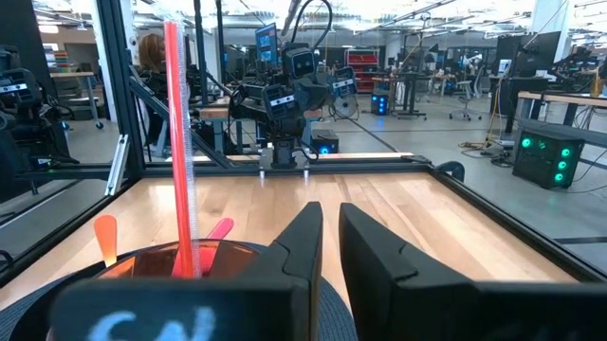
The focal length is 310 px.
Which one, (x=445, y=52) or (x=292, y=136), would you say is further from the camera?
(x=445, y=52)

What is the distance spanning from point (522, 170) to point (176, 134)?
156.10 inches

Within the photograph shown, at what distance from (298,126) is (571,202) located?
10.252 ft

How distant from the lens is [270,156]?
81.1 centimetres

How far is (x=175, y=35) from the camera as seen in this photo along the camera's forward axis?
130 millimetres

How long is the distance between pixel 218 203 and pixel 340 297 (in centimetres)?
34.9

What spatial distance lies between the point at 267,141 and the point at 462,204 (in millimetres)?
468

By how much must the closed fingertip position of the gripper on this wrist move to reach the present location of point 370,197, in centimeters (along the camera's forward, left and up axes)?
(53.7, -13.1, -4.2)

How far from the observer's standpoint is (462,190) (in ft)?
2.15

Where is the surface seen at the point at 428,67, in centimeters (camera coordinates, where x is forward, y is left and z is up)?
(497.7, -204.2, 165.5)

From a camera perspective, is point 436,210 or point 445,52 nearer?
point 436,210

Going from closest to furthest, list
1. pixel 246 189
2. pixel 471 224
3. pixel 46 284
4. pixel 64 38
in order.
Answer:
1. pixel 46 284
2. pixel 471 224
3. pixel 246 189
4. pixel 64 38

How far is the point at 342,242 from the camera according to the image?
97mm

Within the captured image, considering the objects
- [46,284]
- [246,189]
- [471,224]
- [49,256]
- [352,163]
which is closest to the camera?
[46,284]

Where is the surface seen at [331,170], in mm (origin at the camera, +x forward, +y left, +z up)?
(800, -73, -3)

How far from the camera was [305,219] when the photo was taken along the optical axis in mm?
88

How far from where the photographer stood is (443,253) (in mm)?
450

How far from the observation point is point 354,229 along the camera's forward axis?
86 millimetres

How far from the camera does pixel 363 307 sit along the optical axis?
3.15 inches

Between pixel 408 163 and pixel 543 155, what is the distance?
10.127 feet

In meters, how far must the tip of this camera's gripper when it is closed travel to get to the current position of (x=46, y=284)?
0.43

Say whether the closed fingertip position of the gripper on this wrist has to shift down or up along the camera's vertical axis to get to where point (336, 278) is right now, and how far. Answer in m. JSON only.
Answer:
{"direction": "down", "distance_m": 0.124}

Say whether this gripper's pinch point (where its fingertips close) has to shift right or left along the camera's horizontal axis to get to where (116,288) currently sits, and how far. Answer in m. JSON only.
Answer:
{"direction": "left", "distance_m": 0.031}

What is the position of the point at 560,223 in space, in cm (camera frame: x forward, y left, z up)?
(234.8, -199.5, -42.3)

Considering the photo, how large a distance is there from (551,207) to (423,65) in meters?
3.12

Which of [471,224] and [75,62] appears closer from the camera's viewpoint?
[471,224]

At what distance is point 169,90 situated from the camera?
0.429ft
